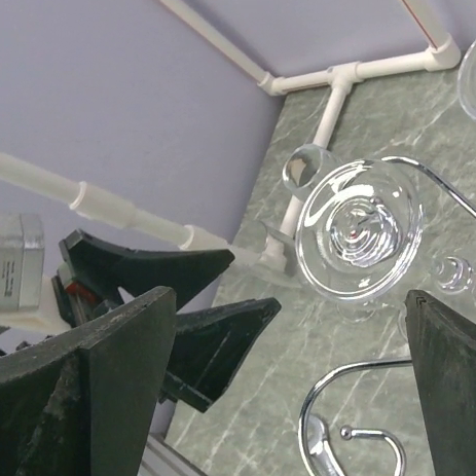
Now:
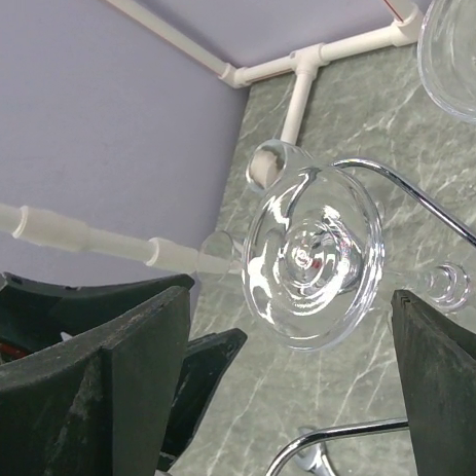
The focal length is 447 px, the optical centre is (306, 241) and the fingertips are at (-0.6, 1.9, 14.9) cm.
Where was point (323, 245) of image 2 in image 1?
[369, 223]
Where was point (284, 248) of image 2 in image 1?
[335, 221]
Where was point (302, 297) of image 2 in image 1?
[349, 261]
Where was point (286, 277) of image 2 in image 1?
[335, 244]
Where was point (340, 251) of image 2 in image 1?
[384, 229]
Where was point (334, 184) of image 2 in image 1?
[384, 173]
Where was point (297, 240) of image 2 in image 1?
[347, 216]
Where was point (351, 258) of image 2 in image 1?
[392, 236]
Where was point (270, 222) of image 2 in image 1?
[327, 197]
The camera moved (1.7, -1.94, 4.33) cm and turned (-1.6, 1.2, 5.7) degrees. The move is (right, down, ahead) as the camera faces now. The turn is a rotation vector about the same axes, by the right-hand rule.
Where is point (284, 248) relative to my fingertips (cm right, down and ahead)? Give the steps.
In image 1: (335, 221)
Lens distortion: small
Without the rotation = (335, 221) rotated by (1.6, -1.2, -5.7) degrees = (323, 206)
Shift in y = 206 - 248 = -42 px
Pixels from centre = 206 - 241 = -35 px
Depth = (focal length * move down - pixels from centre * move ahead) / shift = (447 * (-1.94) - (-35) * 4.33) / (-42) = (-867.18 - (-151.55)) / (-42) = -715.63 / (-42) = 17.0 cm
Right of the camera = (x - centre x) * depth / focal length = (284 - 306) * 17.0 / 447 = -0.8 cm
Down from the camera = (y - centre y) * depth / focal length = (248 - 241) * 17.0 / 447 = 0.3 cm
Offset = (right, down, depth) - fingertips = (-0.8, 0.3, 17.0) - (-0.6, 1.9, 14.9) = (-0.2, -1.6, 2.1) cm
Is that point where the fingertips would close? no
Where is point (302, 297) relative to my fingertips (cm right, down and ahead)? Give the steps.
In image 1: (349, 261)
Lens distortion: small
Without the rotation = (349, 261) rotated by (1.6, -1.2, -5.7) degrees = (341, 245)
Shift in y = 245 - 297 = -52 px
Pixels from centre = 245 - 241 = 4 px
Depth = (focal length * move down - pixels from centre * move ahead) / shift = (447 * (-1.94) - 4 * 4.33) / (-52) = (-867.18 - 17.32) / (-52) = -884.5 / (-52) = 17.0 cm
Right of the camera = (x - centre x) * depth / focal length = (302 - 306) * 17.0 / 447 = -0.2 cm
Down from the camera = (y - centre y) * depth / focal length = (297 - 241) * 17.0 / 447 = 2.1 cm
Offset = (right, down, depth) - fingertips = (-0.2, 2.1, 17.0) - (-0.6, 1.9, 14.9) = (0.4, 0.2, 2.1) cm
Is that point where the fingertips would close? maybe
